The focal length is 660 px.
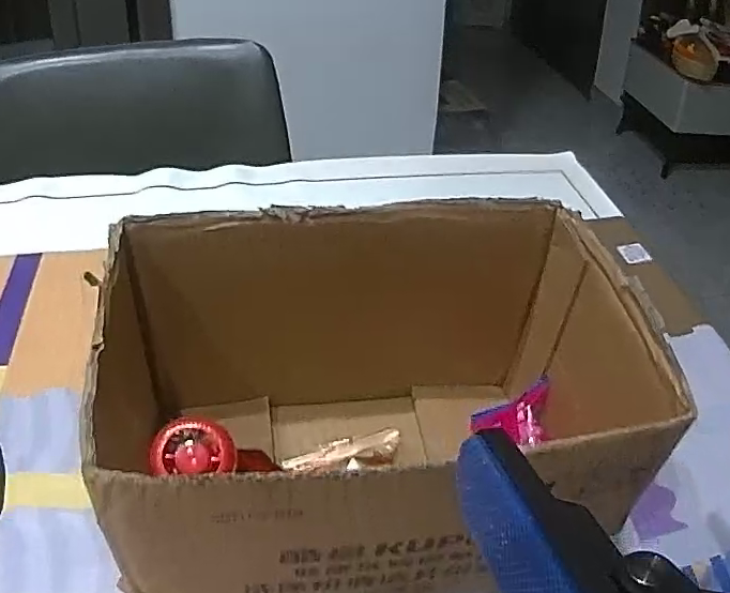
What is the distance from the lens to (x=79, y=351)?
438mm

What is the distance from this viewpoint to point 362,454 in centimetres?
34.4

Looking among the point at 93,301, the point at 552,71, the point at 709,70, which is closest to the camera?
the point at 93,301

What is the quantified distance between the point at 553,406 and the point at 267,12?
3.804ft

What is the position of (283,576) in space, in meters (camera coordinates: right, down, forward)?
(-0.030, 0.118, 0.259)

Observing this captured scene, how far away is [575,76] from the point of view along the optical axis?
286.9 cm

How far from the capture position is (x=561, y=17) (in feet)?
9.51

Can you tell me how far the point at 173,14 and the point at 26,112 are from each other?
73.0 cm

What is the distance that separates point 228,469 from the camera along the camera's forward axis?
0.22 metres

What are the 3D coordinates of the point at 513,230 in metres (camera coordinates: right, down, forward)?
(0.079, -0.034, 0.342)

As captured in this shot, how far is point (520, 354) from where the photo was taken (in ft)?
1.31

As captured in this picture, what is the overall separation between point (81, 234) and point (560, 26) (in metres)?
2.95

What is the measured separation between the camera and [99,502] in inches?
8.06

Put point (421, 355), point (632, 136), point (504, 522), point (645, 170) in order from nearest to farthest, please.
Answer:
point (504, 522)
point (421, 355)
point (645, 170)
point (632, 136)

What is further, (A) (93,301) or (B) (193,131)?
(B) (193,131)

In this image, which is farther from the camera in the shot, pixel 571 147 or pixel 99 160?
pixel 571 147

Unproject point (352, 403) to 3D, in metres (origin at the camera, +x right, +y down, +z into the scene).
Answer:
(-0.007, 0.067, 0.412)

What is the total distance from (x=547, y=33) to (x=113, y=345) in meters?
3.28

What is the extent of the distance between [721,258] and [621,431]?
1.99 meters

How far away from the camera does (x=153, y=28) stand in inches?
48.82

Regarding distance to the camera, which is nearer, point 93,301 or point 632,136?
point 93,301

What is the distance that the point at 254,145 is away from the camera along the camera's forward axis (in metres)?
0.67

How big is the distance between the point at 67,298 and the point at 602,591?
481mm
